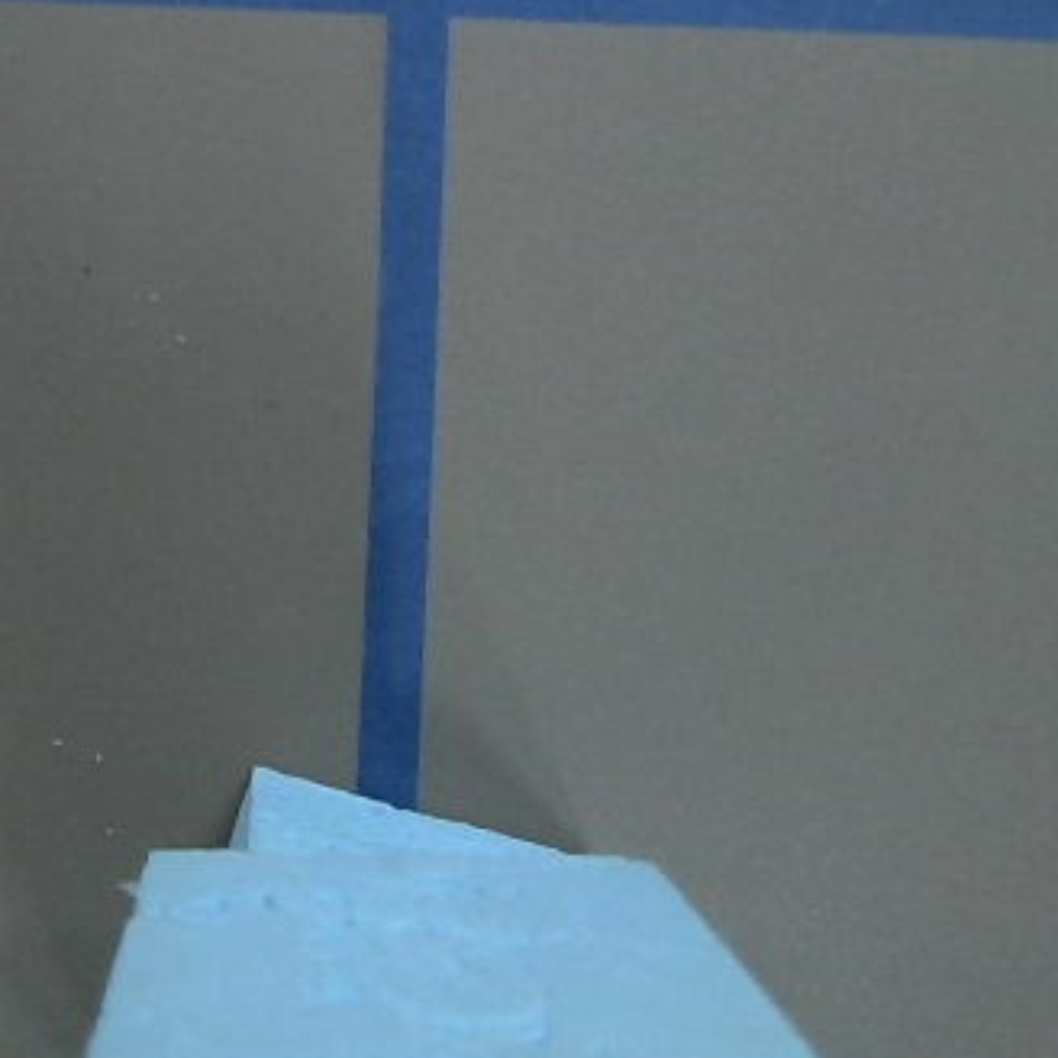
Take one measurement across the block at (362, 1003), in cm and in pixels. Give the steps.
True size ~ 5.2 cm
Edges: (104, 1003), (769, 1003)
Size in the image = 769 - 104 = 665 px
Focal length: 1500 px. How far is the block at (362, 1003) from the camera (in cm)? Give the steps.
Distance from the camera = focal length * true size / size in the image = 1500 * 5.2 / 665 = 11.7 cm
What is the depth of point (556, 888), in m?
0.142
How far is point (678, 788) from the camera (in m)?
0.242
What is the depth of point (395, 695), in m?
0.241
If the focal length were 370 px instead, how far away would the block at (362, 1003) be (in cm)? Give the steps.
Distance from the camera = focal length * true size / size in the image = 370 * 5.2 / 665 = 2.9 cm
